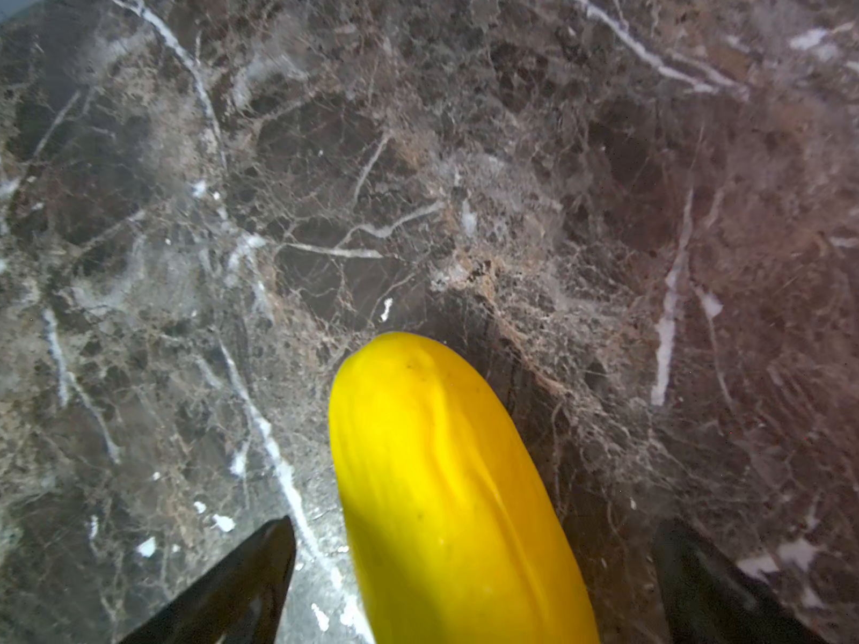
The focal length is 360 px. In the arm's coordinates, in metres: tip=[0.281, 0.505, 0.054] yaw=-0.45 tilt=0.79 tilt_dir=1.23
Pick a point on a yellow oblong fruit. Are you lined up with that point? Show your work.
Yellow oblong fruit: pixel (450, 490)
Spot straight below the gripper: (467, 537)
Gap right in the picture ≈ -0.003 m
Gap up in the picture ≈ 0.012 m
Picture right, in the arm's axes = (cos(yaw), sin(yaw)) = (cos(-0.45), sin(-0.45)) = (0.900, -0.435)
Picture up, in the arm's axes = (-sin(yaw), cos(yaw)) = (0.435, 0.900)
Move = gap right · picture right + gap up · picture up = -0.003 · (0.900, -0.435) + 0.012 · (0.435, 0.900) = (0.003, 0.012) m
New position = tip + move = (0.281, 0.505) + (0.003, 0.012) = (0.284, 0.517) m
Length of the move = √(0.003² + 0.012²) = 0.012 m
Lined up (within 0.02 m)? 0.012 < 0.02, so yes
